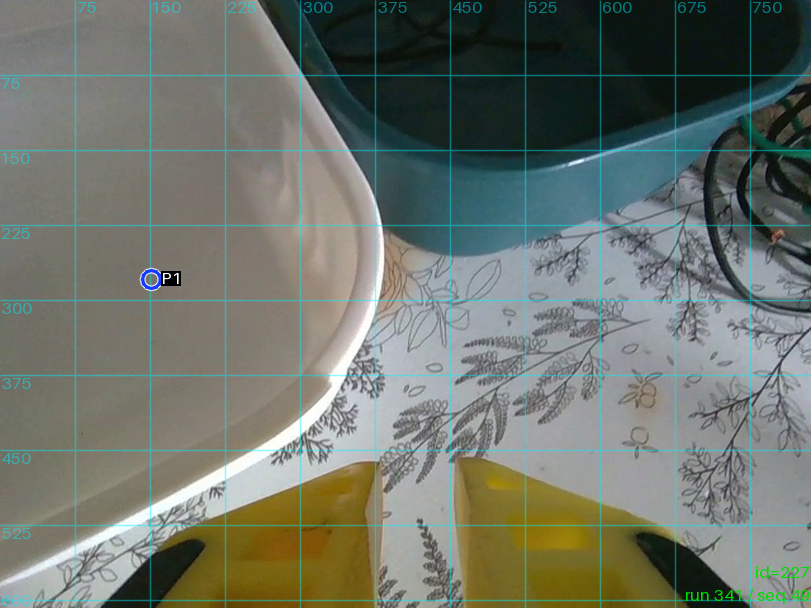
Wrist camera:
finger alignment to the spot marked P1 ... 9.4 centimetres left and 0.4 centimetres up
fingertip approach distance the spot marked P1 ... 9.1 centimetres
